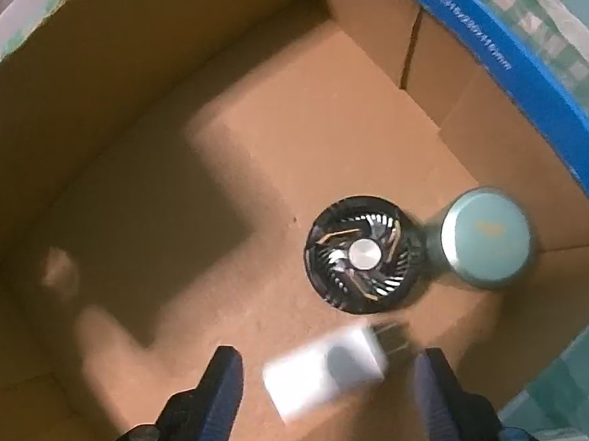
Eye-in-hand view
<question>What would you say the width of the fan is?
(A) 2.2 in
(B) 1.1 in
(C) 0.6 in</question>
<answer>(A)</answer>
<question>What distance separates the box seen at x=138, y=173 from the camera?
(A) 15.1 in
(B) 8.9 in</question>
<answer>(B)</answer>
<question>What's the distance from my viewpoint to the fan?
(A) 13.7 in
(B) 2.3 in
(C) 4.1 in
(D) 7.5 in</question>
<answer>(D)</answer>
